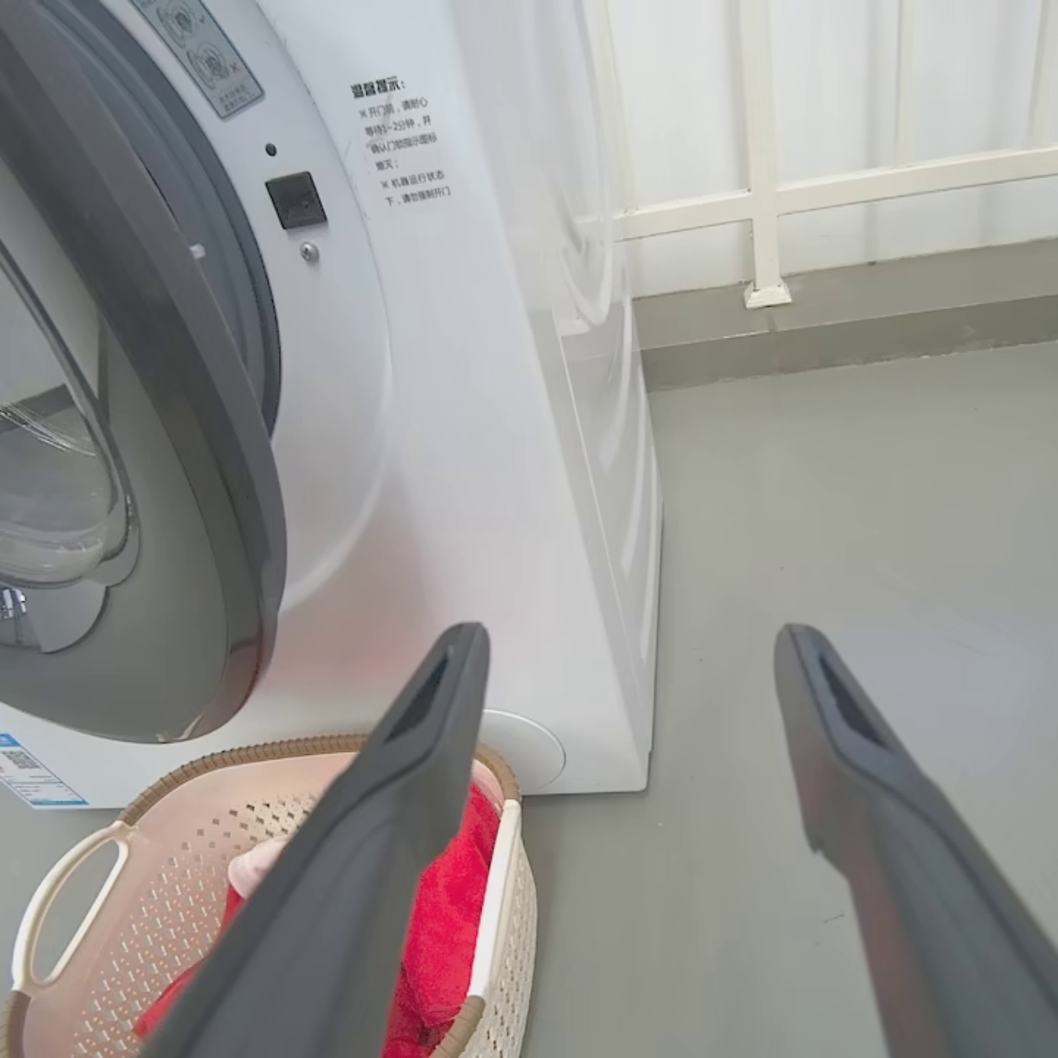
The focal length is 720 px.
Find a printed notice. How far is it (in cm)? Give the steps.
Location: (403, 152)
Edges: (363, 148), (439, 133)
Size in the image = √((439 - 363)² + (148 - 133)²) = 77 px
Real size ≈ 3.3 cm
Distance from the camera = focal length · real size / size in the image = 720 · 3.3 / 77 = 30.9 cm
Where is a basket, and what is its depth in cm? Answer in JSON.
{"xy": [232, 803], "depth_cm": 50.3}
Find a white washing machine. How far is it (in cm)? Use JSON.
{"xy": [160, 398], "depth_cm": 23.4}
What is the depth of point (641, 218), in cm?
107.0
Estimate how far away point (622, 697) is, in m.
0.472
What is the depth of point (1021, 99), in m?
1.009
